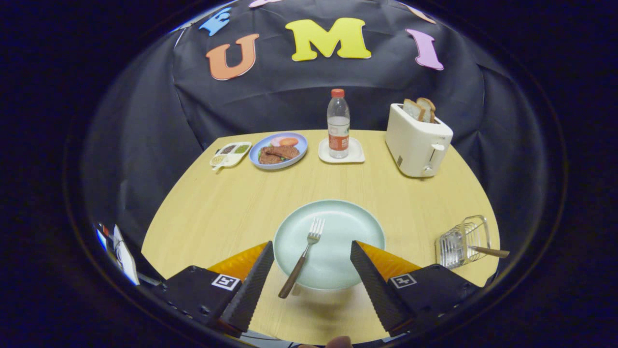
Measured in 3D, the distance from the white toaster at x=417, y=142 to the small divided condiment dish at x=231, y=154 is 60.0 cm.
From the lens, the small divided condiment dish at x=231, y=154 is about 52.5 cm away.
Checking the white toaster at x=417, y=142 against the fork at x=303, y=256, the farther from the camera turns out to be the white toaster.
